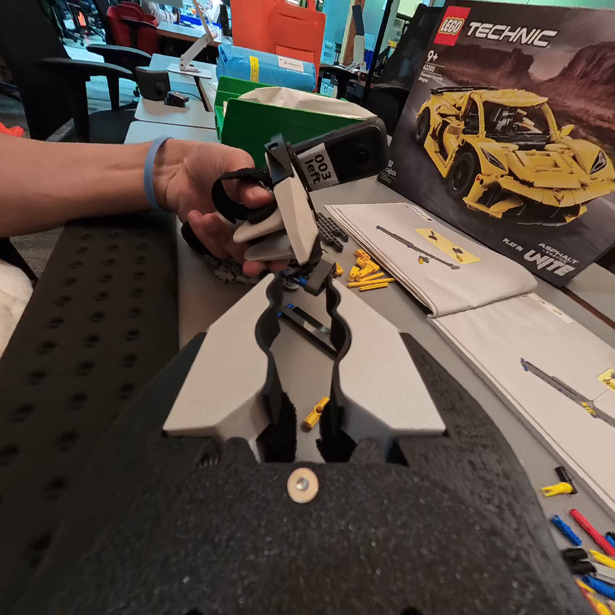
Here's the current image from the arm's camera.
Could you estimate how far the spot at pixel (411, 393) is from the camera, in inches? approximately 2.8 inches
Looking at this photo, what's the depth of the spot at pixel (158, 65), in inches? approximately 42.1 inches
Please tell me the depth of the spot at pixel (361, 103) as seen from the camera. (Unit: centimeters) approximately 244.9 centimeters
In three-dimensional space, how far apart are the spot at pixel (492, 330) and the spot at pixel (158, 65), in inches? approximately 60.4 inches
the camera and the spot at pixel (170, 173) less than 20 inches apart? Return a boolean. true
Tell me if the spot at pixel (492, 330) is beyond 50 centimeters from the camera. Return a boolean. false
